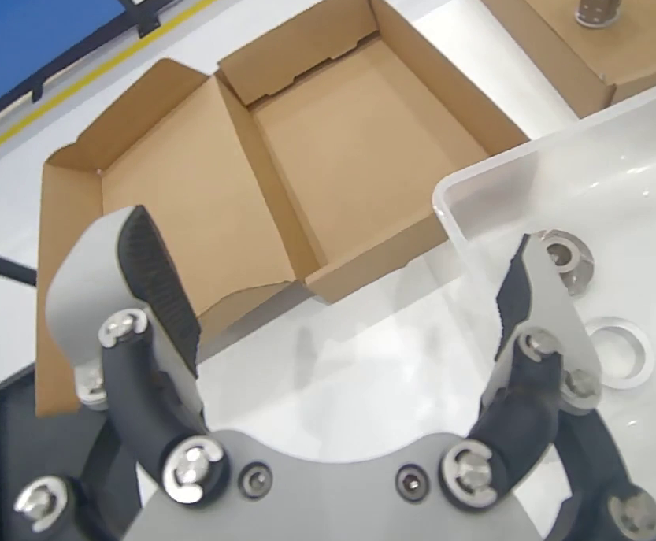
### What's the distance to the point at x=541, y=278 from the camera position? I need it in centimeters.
The depth is 10.4 cm.

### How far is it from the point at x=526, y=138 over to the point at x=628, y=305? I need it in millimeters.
They're about 149 mm apart.

